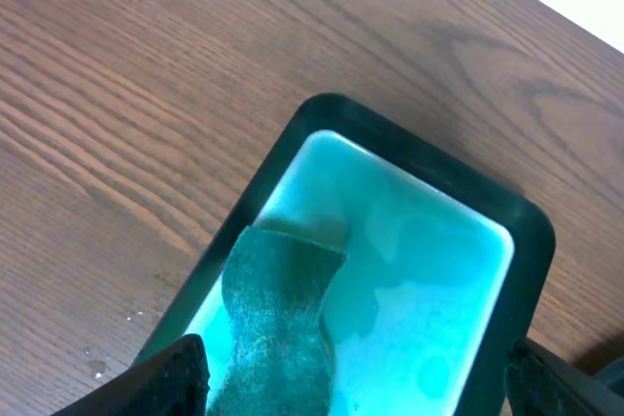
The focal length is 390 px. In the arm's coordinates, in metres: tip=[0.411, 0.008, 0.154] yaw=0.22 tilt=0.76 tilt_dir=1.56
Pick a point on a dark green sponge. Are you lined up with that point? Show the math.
Dark green sponge: at (272, 400)
Going straight down, the gripper lands at: (303, 340)
Offset right in the picture ≈ -0.015 m
Offset up in the picture ≈ -0.029 m
Picture right, in the arm's axes = (cos(yaw), sin(yaw)) = (cos(0.22), sin(0.22)) = (0.976, 0.218)
Picture up, in the arm's axes = (-sin(yaw), cos(yaw)) = (-0.218, 0.976)
Move = offset right × picture right + offset up × picture up = -0.015 × (0.976, 0.218) + (-0.029) × (-0.218, 0.976) = (-0.008, -0.032) m
Target = tip + move = (0.411, 0.008) + (-0.008, -0.032) = (0.403, -0.024) m
Length of the move = √((-0.008)² + (-0.032)²) = 0.033 m
Lined up (within 0.02 m)? 0.033 ≥ 0.02, so no
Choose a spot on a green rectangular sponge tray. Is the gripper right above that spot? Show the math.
Green rectangular sponge tray: at (446, 241)
Going straight down, the gripper lands at: (303, 340)
Offset right in the picture ≈ 0.099 m
Offset up in the picture ≈ 0.067 m
Picture right, in the arm's axes = (cos(yaw), sin(yaw)) = (cos(0.22), sin(0.22)) = (0.976, 0.218)
Picture up, in the arm's axes = (-sin(yaw), cos(yaw)) = (-0.218, 0.976)
Move = offset right × picture right + offset up × picture up = 0.099 × (0.976, 0.218) + 0.067 × (-0.218, 0.976) = (0.082, 0.087) m
Target = tip + move = (0.411, 0.008) + (0.082, 0.087) = (0.493, 0.095) m
Length of the move = √(0.082² + 0.087²) = 0.120 m
Lined up (within 0.02 m)? 0.120 ≥ 0.02, so no
